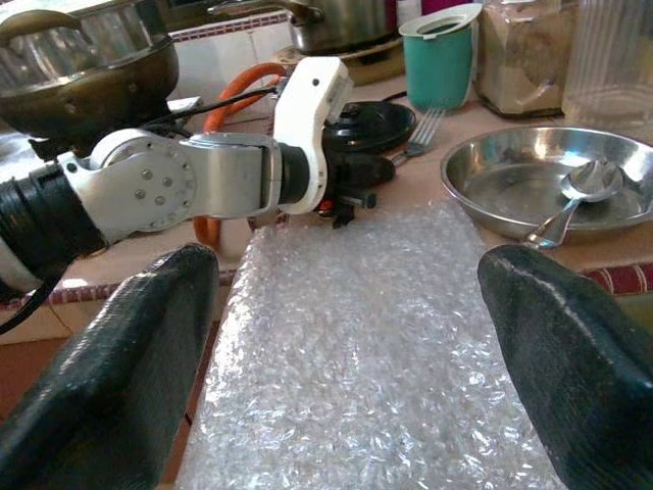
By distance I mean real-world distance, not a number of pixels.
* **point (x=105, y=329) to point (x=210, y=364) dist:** 19.4 cm.
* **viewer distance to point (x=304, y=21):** 65.7 cm.
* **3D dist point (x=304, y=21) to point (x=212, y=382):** 60.7 cm.
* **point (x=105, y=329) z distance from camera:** 6.2 cm.
